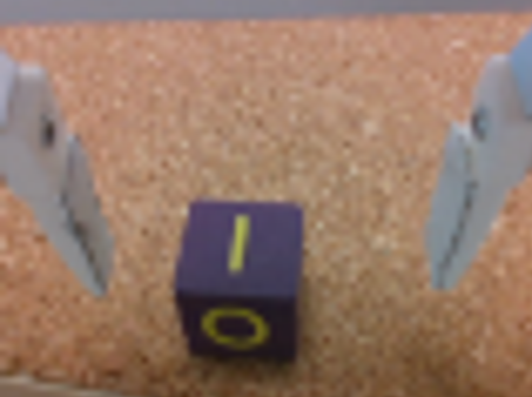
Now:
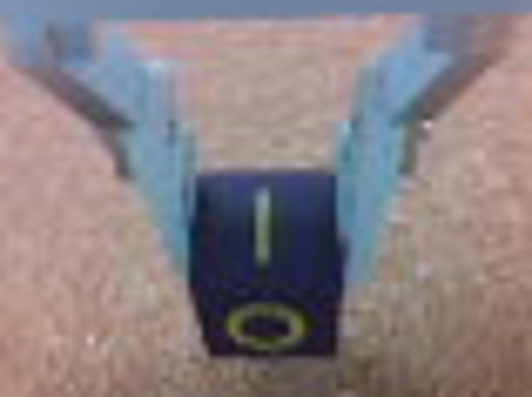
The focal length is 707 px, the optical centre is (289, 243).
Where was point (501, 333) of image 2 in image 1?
[410, 322]
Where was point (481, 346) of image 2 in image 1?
[385, 325]
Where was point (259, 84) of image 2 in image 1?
[335, 23]
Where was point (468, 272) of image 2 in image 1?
[414, 259]
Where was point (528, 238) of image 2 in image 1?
[488, 254]
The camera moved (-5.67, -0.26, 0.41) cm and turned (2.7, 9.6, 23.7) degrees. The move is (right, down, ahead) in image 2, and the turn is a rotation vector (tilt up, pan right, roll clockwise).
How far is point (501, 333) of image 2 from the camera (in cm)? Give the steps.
Same point in image 1: (410, 322)
Lens distortion: small
Corrected for the turn = (410, 322) rotated by (-2.7, -9.6, -23.7) degrees = (322, 323)
Shift in x = 322 − 501 = -179 px
Pixels from centre = 322 − 289 = 33 px
Depth = (focal length × move right − pixels from centre × move ahead) ÷ shift = (707 × (-5.67) − 33 × 0.41) ÷ (-179) = (-4008.69 − 13.53) ÷ (-179) = -4022.22 ÷ (-179) = 22.5 cm
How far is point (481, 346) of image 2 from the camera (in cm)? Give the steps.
Same point in image 1: (385, 325)
Lens distortion: small
Corrected for the turn = (385, 325) rotated by (-2.7, -9.6, -23.7) degrees = (301, 336)
Shift in x = 301 − 481 = -180 px
Pixels from centre = 301 − 289 = 12 px
Depth = (focal length × move right − pixels from centre × move ahead) ÷ shift = (707 × (-5.67) − 12 × 0.41) ÷ (-180) = (-4008.69 − 4.92) ÷ (-180) = -4013.61 ÷ (-180) = 22.3 cm
